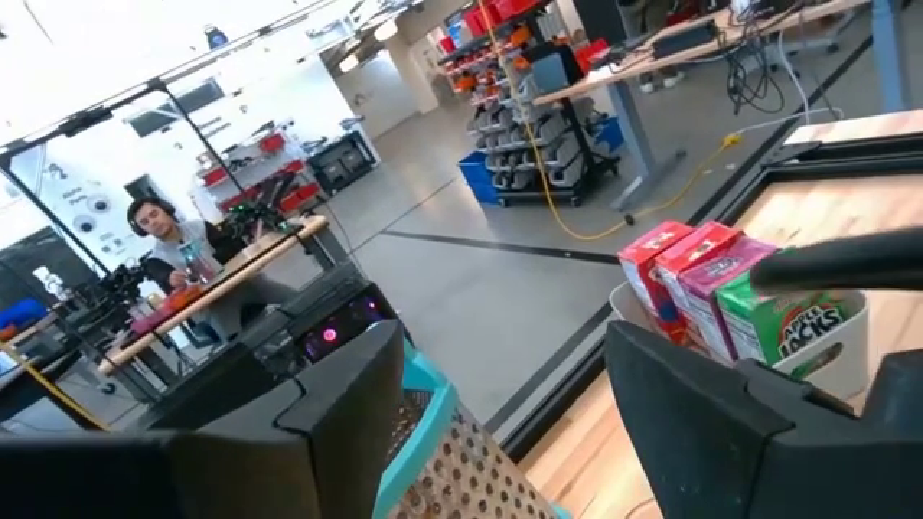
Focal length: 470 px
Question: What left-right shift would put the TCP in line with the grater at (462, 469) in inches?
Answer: left: 0.5 inches

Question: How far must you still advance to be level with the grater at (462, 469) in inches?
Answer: 6.1 inches

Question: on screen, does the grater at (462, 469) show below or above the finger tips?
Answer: below

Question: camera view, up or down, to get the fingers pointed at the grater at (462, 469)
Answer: down

